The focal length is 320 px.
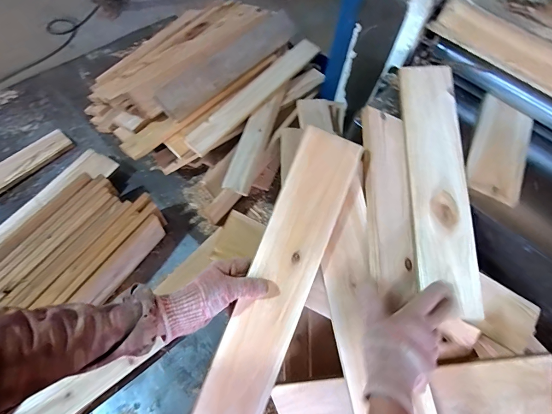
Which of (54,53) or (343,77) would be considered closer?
(343,77)

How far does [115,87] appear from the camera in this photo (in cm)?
74.4

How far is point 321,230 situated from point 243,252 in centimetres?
13.5

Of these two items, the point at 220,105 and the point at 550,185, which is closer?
the point at 550,185

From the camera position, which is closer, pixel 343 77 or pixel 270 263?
pixel 270 263

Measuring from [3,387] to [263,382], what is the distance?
0.935ft

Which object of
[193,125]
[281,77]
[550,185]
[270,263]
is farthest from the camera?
[281,77]

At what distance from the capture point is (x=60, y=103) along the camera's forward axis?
35.81 inches

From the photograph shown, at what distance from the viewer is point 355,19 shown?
656mm

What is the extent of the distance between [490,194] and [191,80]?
25.98 inches

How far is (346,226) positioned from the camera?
0.479 metres

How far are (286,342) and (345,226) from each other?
186 mm

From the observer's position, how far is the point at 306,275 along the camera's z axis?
0.457 metres

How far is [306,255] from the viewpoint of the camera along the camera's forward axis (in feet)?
1.505

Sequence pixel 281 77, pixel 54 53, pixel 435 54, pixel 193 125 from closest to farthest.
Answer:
1. pixel 435 54
2. pixel 193 125
3. pixel 281 77
4. pixel 54 53

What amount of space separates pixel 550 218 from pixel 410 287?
26.5 centimetres

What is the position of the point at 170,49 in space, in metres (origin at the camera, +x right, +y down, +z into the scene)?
(-0.271, -0.405, 0.830)

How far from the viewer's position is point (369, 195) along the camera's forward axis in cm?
49.7

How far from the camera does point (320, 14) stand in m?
2.149

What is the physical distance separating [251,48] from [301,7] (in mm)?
1669

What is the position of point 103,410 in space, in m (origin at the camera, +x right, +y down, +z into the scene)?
(-0.308, 0.363, 0.576)

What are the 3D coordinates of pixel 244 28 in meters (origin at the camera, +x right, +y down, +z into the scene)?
(-0.080, -0.461, 0.834)

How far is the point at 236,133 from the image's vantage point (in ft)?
2.600
